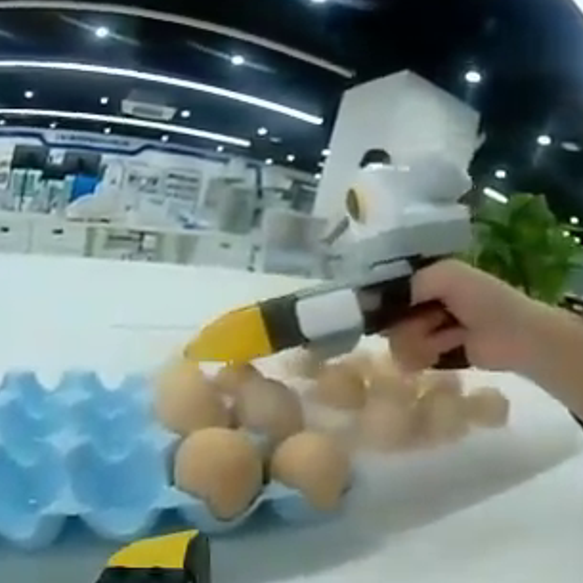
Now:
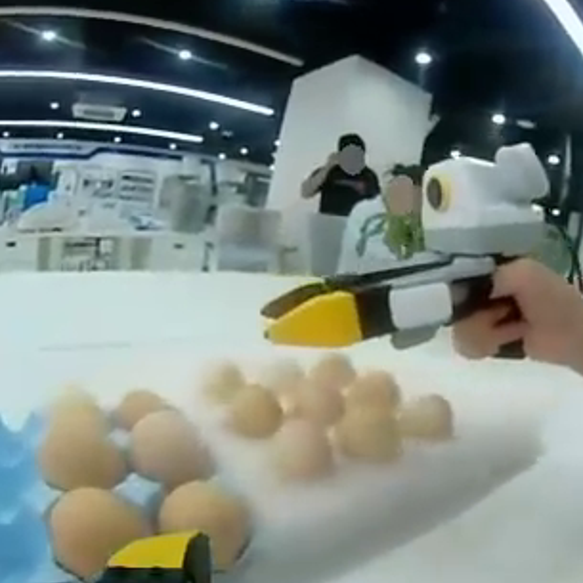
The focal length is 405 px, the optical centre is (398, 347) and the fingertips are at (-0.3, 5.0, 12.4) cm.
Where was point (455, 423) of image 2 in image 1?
[508, 420]
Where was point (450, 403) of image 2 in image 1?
[507, 402]
